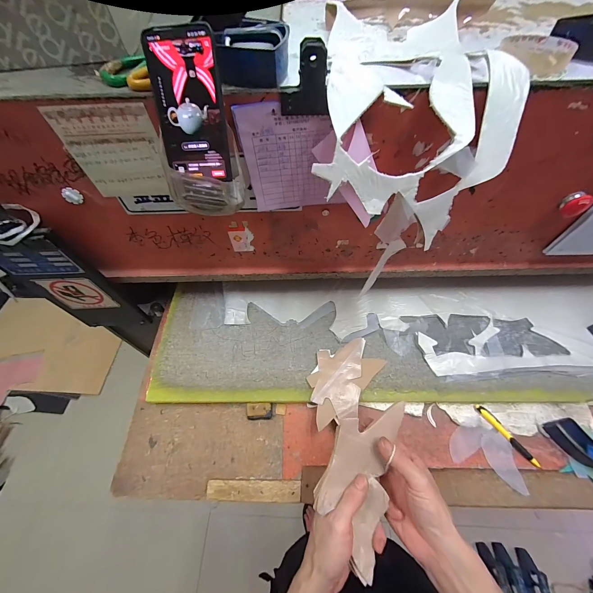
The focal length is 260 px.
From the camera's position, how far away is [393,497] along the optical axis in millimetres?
351

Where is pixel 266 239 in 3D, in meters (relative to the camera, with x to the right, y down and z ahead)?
(-0.056, -0.108, 0.502)

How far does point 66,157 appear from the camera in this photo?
1.213 feet

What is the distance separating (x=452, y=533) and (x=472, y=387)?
311 mm

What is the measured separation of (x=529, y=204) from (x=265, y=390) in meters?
0.572

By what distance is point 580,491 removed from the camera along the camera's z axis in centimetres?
44.8

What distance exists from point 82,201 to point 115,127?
158 millimetres

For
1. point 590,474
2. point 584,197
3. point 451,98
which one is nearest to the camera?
point 451,98

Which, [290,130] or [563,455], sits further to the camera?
[563,455]

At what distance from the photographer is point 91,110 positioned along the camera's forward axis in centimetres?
32.2

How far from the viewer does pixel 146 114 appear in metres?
0.322

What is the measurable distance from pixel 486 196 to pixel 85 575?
2248mm

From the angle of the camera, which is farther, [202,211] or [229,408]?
[229,408]

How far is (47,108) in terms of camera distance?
1.048 ft

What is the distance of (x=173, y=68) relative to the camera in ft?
0.910

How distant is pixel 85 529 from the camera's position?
4.537 feet

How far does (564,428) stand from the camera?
1.617 ft

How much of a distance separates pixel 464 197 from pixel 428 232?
149 mm

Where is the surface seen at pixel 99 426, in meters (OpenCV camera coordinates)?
(-1.083, 0.712, 1.454)

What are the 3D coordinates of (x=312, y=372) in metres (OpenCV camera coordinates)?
(0.032, 0.158, 0.548)

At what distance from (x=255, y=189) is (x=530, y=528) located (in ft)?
5.652

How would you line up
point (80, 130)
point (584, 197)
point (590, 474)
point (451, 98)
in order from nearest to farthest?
point (451, 98), point (80, 130), point (584, 197), point (590, 474)

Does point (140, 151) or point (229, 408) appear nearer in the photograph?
point (140, 151)
